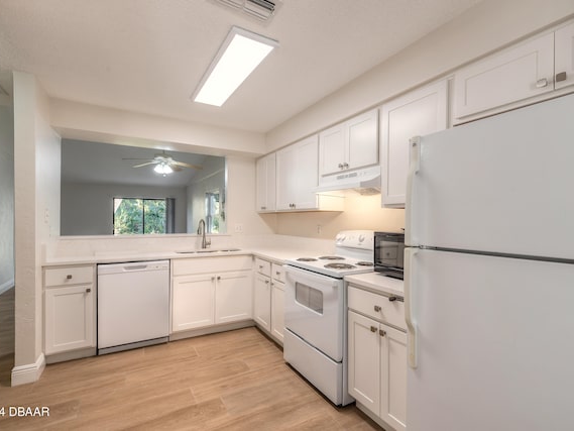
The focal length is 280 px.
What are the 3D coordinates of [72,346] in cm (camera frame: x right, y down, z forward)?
(-196, 120, 263)

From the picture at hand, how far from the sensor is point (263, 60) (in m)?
2.09

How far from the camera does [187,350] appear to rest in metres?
2.88

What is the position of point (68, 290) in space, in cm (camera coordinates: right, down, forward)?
(-199, 68, 262)

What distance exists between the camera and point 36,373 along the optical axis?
234 cm

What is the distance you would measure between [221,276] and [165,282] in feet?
1.92

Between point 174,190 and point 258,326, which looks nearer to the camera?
point 258,326

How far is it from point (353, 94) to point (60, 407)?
319 centimetres

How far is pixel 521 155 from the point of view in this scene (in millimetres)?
896

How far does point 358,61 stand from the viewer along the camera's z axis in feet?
6.87

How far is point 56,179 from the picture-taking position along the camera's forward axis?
2990mm

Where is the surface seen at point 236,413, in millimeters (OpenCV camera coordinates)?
(-342, 1342, 1937)

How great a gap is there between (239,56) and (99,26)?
2.81 ft

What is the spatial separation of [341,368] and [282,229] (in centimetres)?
236

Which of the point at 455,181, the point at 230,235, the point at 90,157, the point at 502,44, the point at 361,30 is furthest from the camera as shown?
the point at 90,157

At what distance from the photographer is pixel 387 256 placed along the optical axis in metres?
1.96

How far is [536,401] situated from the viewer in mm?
850

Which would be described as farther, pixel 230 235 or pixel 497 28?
pixel 230 235

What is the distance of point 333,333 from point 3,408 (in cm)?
232

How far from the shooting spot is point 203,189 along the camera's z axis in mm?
5880

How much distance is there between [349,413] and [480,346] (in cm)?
131

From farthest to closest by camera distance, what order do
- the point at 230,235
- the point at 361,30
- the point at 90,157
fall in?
the point at 90,157 > the point at 230,235 > the point at 361,30

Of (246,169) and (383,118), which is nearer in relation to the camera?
(383,118)
